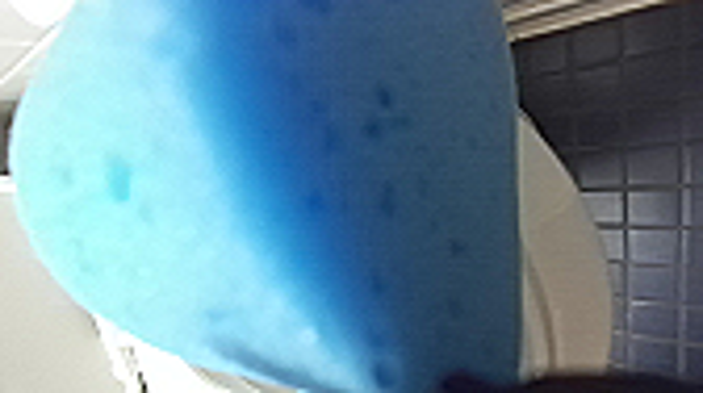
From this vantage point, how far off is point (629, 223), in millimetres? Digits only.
455

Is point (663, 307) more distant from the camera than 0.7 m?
No

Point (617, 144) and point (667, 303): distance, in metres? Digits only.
0.212

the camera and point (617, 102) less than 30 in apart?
Yes

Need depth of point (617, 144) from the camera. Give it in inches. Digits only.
17.3

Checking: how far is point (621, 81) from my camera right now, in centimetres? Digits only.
42.2

